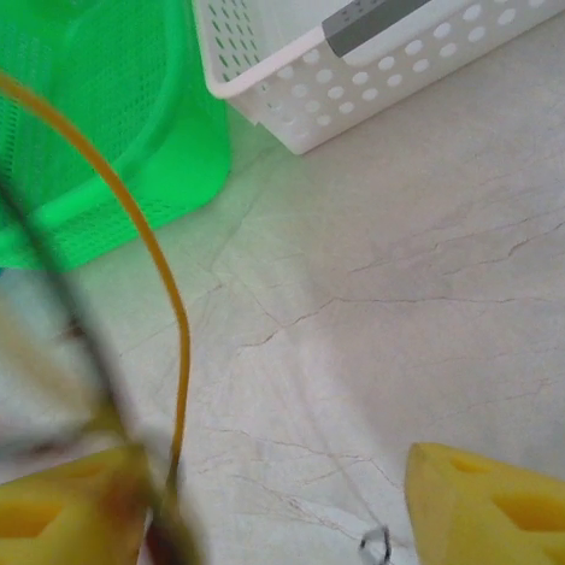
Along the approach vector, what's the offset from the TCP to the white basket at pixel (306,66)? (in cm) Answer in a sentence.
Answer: The gripper's remaining advance to be level with the white basket is 18.3cm.
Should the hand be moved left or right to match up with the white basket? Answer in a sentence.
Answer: To center on the white basket, the arm must translate right.
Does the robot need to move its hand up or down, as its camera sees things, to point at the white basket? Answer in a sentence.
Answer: Pointing the TCP at the white basket means moving it in the image up.
